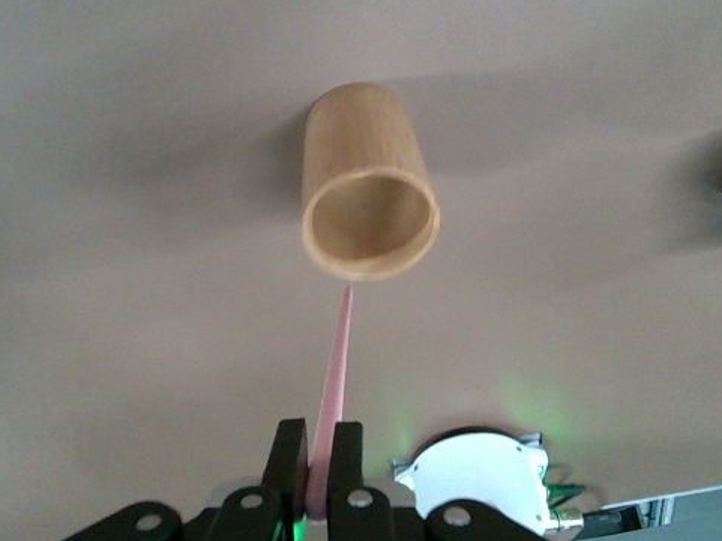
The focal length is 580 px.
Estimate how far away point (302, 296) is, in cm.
54.1
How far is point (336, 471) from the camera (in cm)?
13.1
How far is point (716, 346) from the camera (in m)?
0.619
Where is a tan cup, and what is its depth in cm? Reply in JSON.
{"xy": [371, 208], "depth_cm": 41.2}
